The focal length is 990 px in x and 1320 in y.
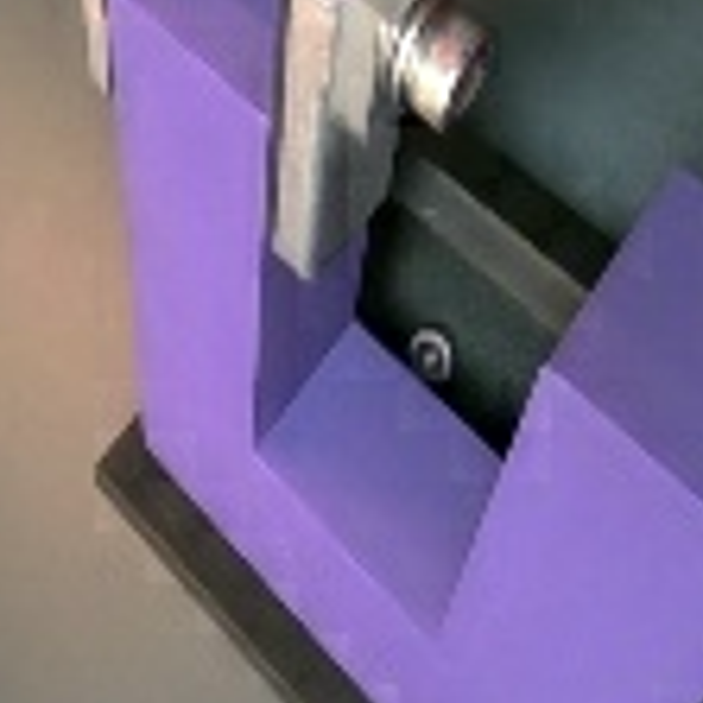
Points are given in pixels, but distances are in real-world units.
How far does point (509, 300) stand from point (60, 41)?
127 millimetres

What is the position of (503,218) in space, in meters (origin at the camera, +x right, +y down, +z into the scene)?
(0.023, -0.016, 0.163)

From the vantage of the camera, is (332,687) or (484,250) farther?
(332,687)

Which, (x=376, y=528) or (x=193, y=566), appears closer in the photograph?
(x=376, y=528)

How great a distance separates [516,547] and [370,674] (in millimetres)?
62

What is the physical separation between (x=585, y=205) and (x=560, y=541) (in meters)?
0.087

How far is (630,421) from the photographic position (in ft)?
0.370

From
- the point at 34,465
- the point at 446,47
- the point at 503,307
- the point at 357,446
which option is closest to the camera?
the point at 446,47

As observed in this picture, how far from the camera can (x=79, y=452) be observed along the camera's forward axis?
260mm

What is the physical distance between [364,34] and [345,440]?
0.271 feet

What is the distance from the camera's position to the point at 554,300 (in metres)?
0.158

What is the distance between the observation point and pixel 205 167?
0.463ft

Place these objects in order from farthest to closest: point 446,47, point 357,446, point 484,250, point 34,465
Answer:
point 34,465, point 357,446, point 484,250, point 446,47

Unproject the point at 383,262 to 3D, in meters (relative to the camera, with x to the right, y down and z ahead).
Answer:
(0.006, -0.014, 0.215)

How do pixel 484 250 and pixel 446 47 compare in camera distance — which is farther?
pixel 484 250

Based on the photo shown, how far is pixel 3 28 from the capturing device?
25.6 centimetres

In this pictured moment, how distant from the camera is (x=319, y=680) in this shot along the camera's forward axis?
0.197 m

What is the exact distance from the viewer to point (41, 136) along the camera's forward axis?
0.836 ft

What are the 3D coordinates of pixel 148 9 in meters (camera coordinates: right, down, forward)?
(-0.028, -0.035, 0.133)

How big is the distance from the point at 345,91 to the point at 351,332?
3.13 inches

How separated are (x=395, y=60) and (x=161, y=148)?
48 millimetres

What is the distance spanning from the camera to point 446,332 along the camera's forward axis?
0.209m

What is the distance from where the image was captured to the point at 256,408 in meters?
0.172
